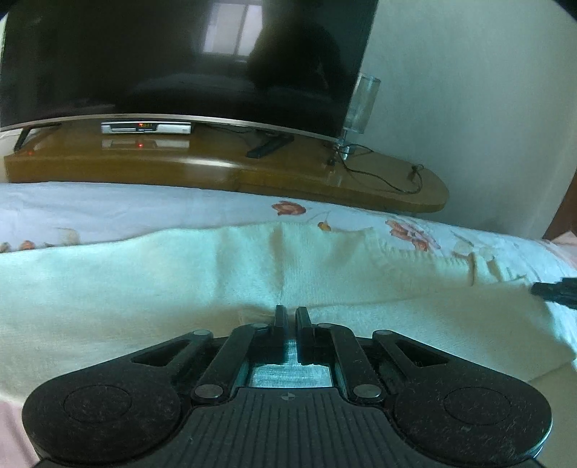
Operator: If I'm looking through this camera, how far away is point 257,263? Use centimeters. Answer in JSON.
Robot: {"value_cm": 18.6}
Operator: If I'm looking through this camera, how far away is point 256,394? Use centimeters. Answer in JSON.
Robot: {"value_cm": 6.0}
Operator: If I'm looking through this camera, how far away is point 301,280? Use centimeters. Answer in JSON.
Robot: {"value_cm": 18.3}
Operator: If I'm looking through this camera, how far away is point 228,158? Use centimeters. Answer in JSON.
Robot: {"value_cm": 57.4}
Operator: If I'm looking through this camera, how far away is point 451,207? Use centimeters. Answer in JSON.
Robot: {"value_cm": 111.0}
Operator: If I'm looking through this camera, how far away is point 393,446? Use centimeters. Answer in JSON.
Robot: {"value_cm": 4.1}
